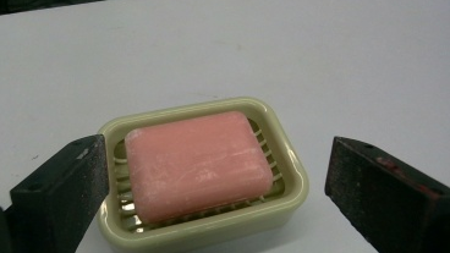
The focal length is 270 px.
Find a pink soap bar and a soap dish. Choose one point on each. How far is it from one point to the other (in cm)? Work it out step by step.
Pink soap bar: pixel (201, 169), depth ≈ 14.2 cm
Soap dish: pixel (142, 242), depth ≈ 13.3 cm
Offset across the image ≈ 4.7 cm
Depth offset = 14.2 − 13.3 = 0.9 cm
Distance = √(offset across the image² + depth offset²) = √(4.7² + 0.9²) = 4.8 cm
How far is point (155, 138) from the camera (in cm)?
14.9
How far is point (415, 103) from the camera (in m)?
0.237
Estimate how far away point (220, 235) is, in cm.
15.1
